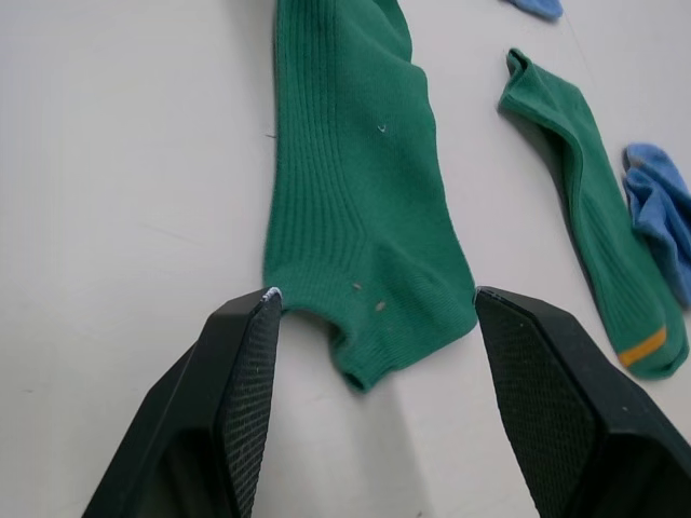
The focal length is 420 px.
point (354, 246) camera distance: 15.9 centimeters
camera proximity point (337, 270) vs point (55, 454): Point (55, 454)
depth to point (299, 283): 14.4 centimeters
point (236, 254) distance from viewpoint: 13.8 centimeters
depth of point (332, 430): 13.6 centimeters
